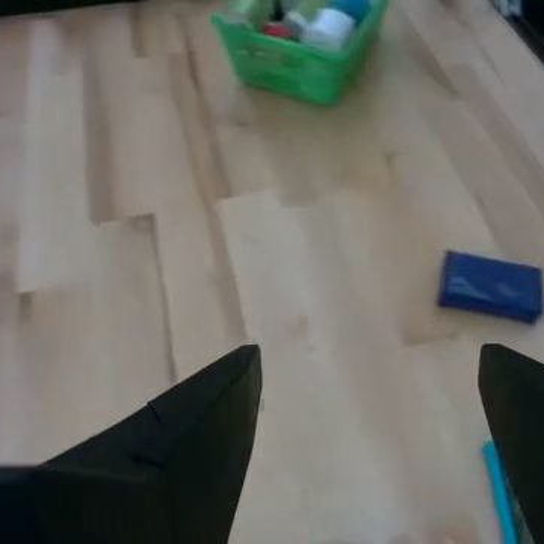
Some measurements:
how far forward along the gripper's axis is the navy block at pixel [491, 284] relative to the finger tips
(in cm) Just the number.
18.1

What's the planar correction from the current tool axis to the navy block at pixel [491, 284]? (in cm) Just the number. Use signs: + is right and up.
(8.8, -5.1)

